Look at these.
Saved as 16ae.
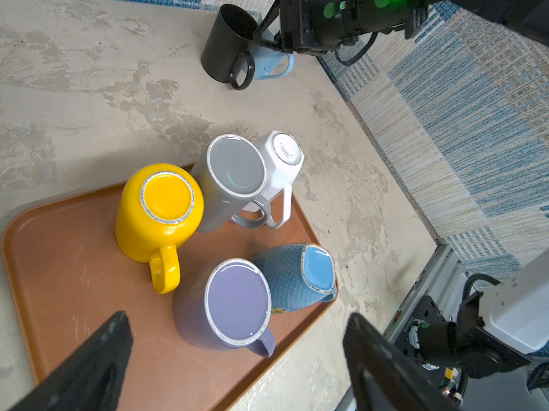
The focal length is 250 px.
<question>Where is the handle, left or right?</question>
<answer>Left.</answer>
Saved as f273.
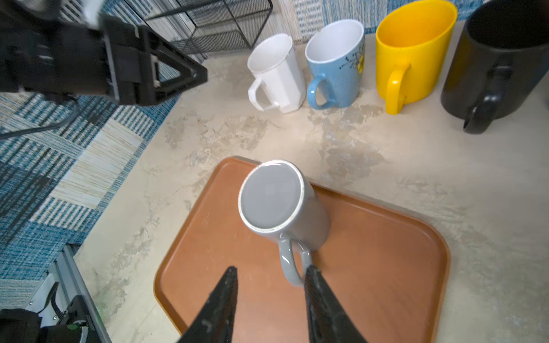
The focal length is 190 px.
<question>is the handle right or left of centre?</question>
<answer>Right.</answer>
